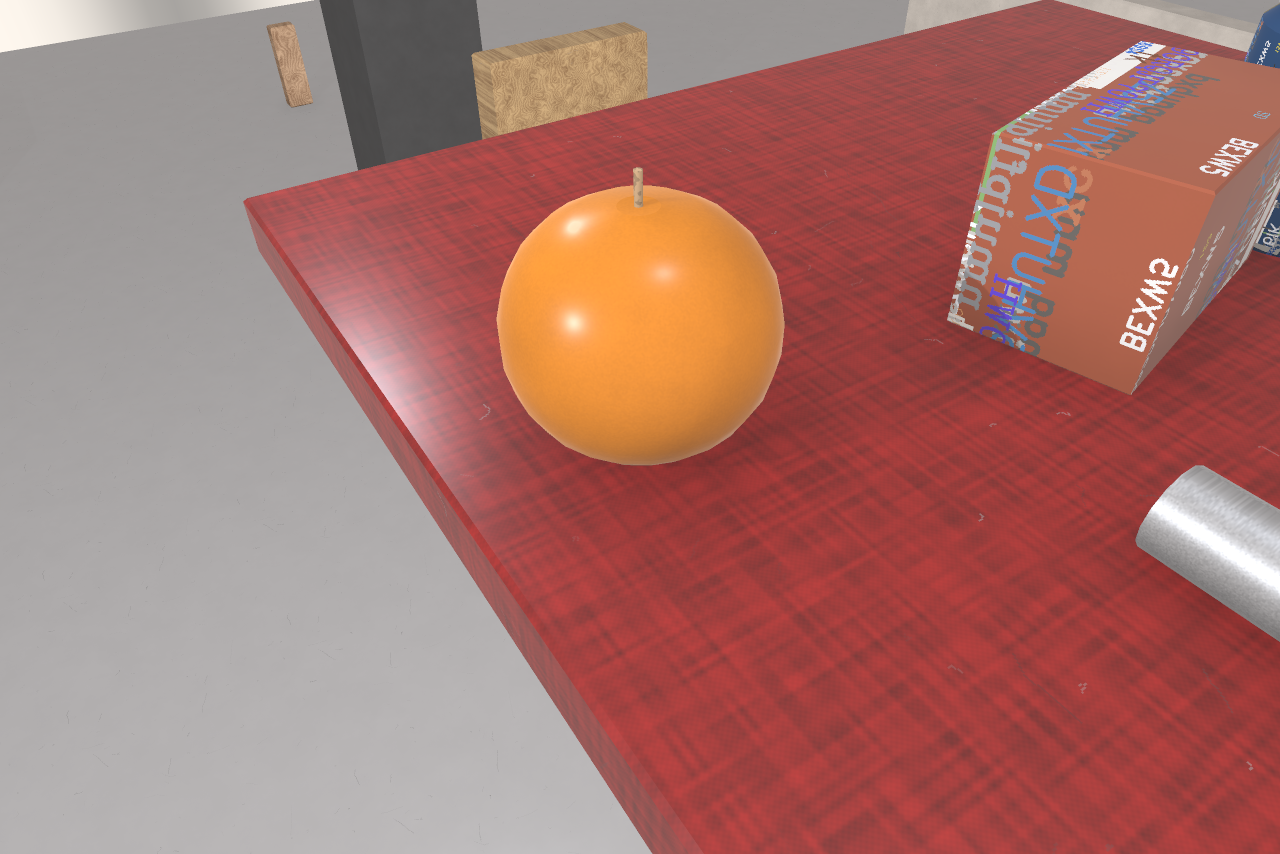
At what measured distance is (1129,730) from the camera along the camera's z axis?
8.10 inches

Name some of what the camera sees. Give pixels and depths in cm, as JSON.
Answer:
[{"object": "box", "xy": [1121, 210], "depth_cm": 27.2}]

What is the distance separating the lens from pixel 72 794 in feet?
3.891

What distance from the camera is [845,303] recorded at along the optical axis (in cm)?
34.6

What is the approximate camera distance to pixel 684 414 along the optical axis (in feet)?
0.775

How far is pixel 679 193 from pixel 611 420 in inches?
2.67

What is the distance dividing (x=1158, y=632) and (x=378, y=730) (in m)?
1.196

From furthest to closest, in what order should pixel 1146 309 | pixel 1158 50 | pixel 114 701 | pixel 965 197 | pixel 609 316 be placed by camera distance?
pixel 114 701, pixel 965 197, pixel 1158 50, pixel 1146 309, pixel 609 316

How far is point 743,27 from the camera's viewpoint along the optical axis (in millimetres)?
3683

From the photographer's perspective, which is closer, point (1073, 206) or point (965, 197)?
point (1073, 206)

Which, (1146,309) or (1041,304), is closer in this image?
(1146,309)

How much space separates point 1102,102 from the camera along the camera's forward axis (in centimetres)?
30.6

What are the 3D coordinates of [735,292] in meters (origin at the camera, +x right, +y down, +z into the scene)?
(0.025, -0.035, 0.233)

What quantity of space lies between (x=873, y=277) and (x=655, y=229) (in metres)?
0.155

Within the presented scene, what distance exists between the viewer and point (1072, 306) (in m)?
0.298

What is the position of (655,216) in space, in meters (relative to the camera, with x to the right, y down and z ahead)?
(0.004, -0.055, 0.237)

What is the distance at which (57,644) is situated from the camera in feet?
4.499

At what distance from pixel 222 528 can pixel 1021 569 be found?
155.4 cm
